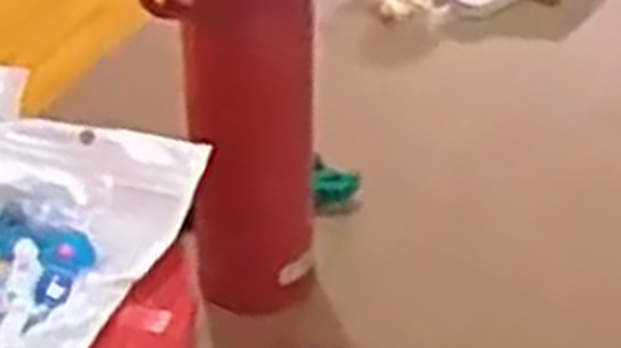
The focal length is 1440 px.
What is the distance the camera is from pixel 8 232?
0.627 metres

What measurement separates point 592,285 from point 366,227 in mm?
127

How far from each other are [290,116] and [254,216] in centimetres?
5.6

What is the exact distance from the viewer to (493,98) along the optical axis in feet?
3.081

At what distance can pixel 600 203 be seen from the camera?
856 millimetres

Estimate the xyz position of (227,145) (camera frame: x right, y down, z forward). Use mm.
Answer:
(-40, -14, 703)

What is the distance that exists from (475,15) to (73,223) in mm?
469

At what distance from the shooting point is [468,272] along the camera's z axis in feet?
2.651

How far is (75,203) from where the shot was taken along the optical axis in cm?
64.5

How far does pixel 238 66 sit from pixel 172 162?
6.6 centimetres

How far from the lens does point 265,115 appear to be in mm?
708

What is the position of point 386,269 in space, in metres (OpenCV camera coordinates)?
(0.042, 0.052, 0.802)

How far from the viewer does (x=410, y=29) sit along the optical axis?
1022mm

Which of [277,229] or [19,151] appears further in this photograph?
[277,229]

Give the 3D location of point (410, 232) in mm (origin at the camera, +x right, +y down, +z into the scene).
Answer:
(56, 33, 826)

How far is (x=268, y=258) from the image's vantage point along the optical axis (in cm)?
76.2

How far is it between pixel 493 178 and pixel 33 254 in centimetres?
34.2

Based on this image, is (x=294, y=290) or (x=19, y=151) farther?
(x=294, y=290)

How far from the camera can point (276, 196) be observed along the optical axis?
0.743 meters

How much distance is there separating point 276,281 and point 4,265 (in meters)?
0.197
